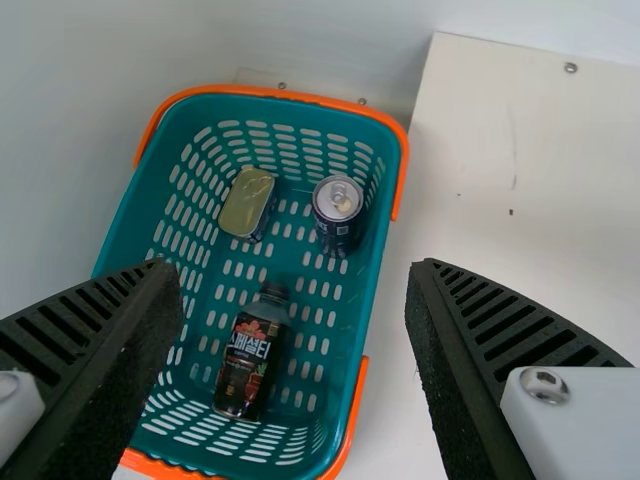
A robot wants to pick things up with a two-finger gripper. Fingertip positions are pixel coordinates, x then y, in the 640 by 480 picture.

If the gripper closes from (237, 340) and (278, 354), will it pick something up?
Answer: No

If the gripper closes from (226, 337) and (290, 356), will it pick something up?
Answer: Yes

